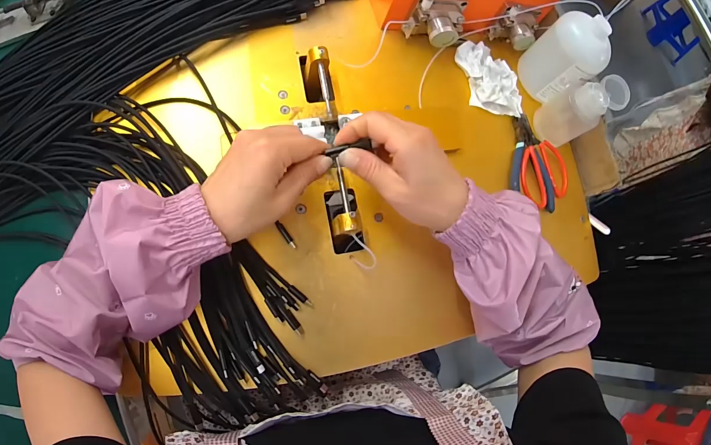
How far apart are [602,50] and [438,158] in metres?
0.277

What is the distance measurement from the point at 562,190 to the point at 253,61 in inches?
15.73

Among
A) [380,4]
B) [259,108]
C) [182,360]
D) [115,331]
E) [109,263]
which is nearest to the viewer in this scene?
[109,263]

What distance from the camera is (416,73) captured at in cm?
38.0

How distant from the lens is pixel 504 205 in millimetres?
278

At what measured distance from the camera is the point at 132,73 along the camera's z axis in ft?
0.964

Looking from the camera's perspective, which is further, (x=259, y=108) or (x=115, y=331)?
(x=259, y=108)

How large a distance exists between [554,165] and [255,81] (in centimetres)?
36.7

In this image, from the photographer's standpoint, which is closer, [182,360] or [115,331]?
[115,331]

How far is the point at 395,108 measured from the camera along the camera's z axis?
37.2 centimetres

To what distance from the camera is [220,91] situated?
333 millimetres

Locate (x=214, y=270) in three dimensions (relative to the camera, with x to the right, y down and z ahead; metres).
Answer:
(-0.119, 0.043, 0.292)

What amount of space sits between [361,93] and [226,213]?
0.682ft

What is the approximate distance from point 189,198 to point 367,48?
266 mm

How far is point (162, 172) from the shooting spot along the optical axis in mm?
294

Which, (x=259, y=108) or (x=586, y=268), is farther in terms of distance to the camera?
(x=586, y=268)

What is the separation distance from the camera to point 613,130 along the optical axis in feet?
2.744

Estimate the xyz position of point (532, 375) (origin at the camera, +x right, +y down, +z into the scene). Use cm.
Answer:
(17.0, 15.0, 29.4)

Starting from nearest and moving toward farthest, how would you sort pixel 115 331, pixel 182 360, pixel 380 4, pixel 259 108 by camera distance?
pixel 115 331, pixel 182 360, pixel 259 108, pixel 380 4

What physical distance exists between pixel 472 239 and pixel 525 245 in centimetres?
4.3

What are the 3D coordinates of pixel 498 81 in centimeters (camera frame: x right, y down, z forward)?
(18.1, -16.9, 39.7)

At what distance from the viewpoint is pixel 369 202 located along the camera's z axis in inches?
13.63

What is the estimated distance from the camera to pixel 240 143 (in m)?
0.236
